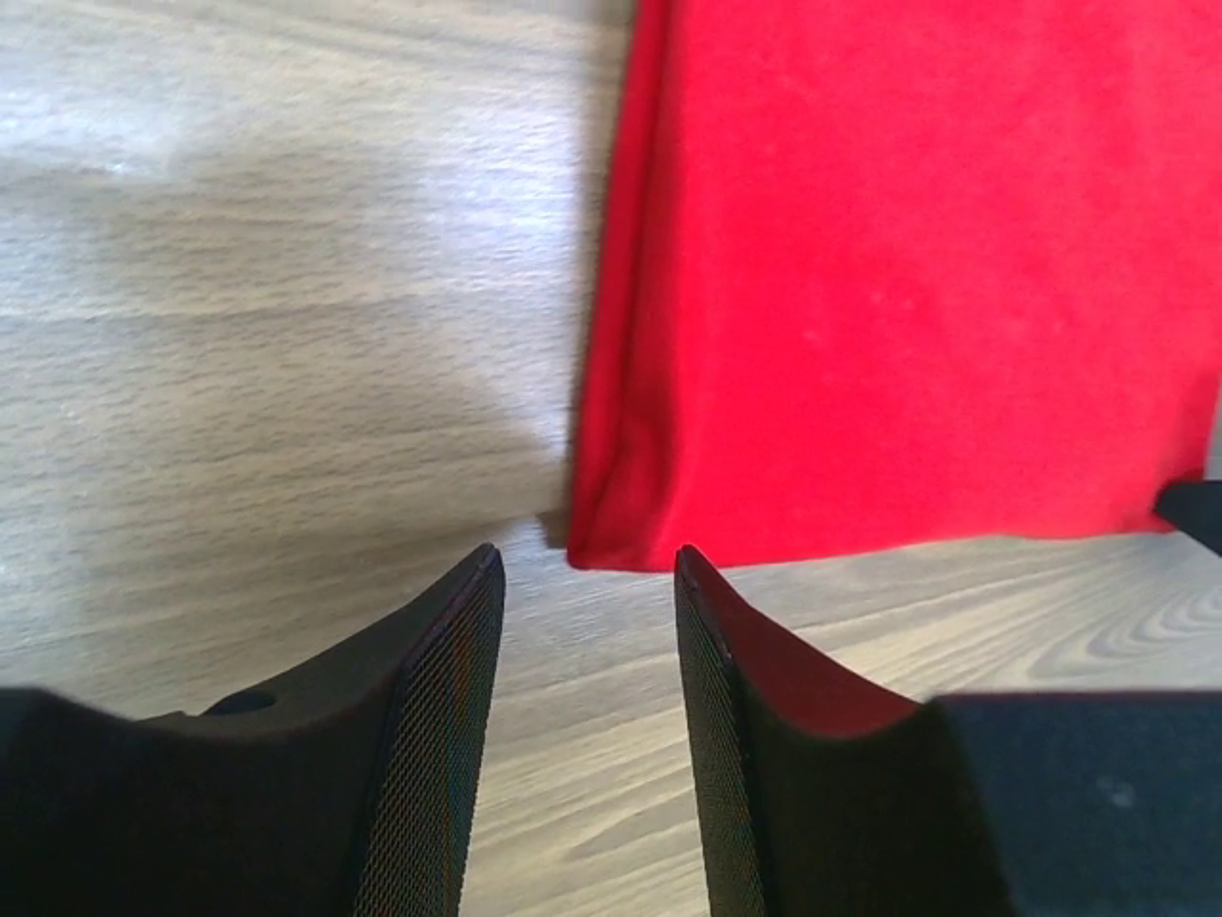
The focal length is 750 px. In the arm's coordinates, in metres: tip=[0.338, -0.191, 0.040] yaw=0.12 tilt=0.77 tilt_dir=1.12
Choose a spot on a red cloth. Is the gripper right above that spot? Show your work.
Red cloth: pixel (909, 306)
Where the gripper would land: (536, 525)
Gap right in the picture ≈ 0.094 m
Gap up in the picture ≈ 0.048 m
Picture right, in the arm's axes = (cos(yaw), sin(yaw)) = (cos(0.12), sin(0.12)) = (0.993, 0.120)
Picture up, in the arm's axes = (-sin(yaw), cos(yaw)) = (-0.120, 0.993)
Move = gap right × picture right + gap up × picture up = 0.094 × (0.993, 0.120) + 0.048 × (-0.120, 0.993) = (0.088, 0.059) m
Goal = tip + move = (0.338, -0.191) + (0.088, 0.059) = (0.426, -0.132) m
Length of the move = √(0.088² + 0.059²) = 0.106 m
Lined up (within 0.02 m)? 0.106 ≥ 0.02, so no
